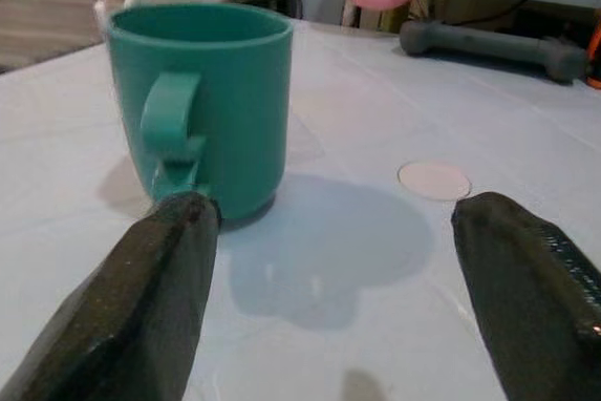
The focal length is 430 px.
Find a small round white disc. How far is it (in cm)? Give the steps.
Pixel: (433, 177)
Edge pixels: (396, 175), (470, 184)
Size in pixels = √((470 - 396)² + (184 - 175)²) = 75 px
True size ≈ 4.9 cm
Distance from the camera = focal length · true size / size in pixels = 430 · 4.9 / 75 = 28.1 cm
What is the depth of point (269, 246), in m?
0.214
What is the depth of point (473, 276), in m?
0.092
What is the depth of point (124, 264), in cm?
6.6
